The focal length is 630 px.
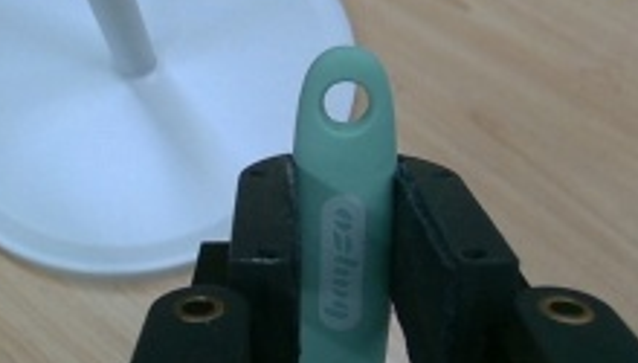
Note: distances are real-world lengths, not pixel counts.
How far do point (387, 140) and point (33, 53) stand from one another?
257 millimetres

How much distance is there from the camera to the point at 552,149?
29.7 centimetres

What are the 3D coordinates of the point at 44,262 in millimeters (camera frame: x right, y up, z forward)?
(-113, -33, 254)

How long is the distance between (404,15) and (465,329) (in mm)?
272

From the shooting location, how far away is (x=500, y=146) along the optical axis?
29.7 cm

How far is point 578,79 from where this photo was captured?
31.3 cm

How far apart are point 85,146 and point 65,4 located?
85mm

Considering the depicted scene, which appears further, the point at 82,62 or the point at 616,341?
the point at 82,62

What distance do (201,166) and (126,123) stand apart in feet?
0.139

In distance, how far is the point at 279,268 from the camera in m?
0.075

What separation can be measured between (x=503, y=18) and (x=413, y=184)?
0.850 ft

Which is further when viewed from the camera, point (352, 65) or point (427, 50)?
point (427, 50)

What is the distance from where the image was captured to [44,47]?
30.1cm

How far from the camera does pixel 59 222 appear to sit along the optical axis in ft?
0.867

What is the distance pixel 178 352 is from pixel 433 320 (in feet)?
0.114

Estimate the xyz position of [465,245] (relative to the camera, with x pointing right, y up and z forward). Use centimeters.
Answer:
(1.8, -0.8, 7.9)

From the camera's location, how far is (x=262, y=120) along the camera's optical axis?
0.288 m

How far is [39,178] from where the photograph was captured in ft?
0.894

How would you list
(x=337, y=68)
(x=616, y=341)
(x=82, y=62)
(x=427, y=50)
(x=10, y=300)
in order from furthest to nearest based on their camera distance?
(x=427, y=50) > (x=82, y=62) > (x=10, y=300) > (x=337, y=68) > (x=616, y=341)

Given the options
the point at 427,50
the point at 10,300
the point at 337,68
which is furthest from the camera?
the point at 427,50

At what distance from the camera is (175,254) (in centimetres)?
26.0

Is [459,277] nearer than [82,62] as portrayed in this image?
Yes

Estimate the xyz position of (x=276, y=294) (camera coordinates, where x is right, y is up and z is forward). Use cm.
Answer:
(-0.5, -1.4, 7.6)
